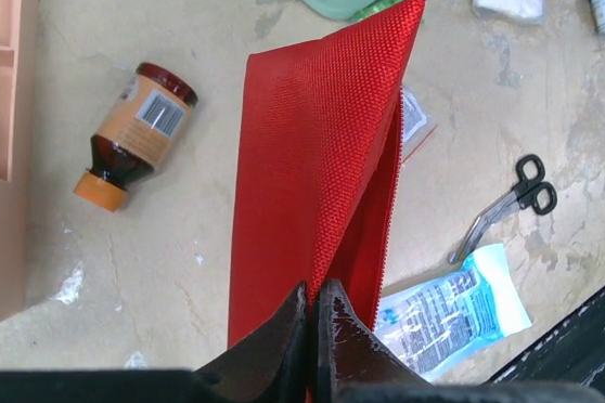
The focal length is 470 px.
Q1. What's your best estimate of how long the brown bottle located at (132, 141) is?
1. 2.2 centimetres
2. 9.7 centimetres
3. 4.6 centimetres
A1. 2.

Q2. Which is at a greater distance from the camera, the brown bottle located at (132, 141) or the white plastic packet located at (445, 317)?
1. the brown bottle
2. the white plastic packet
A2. 2.

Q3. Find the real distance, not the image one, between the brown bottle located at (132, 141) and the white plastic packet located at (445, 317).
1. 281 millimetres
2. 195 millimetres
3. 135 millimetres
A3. 1.

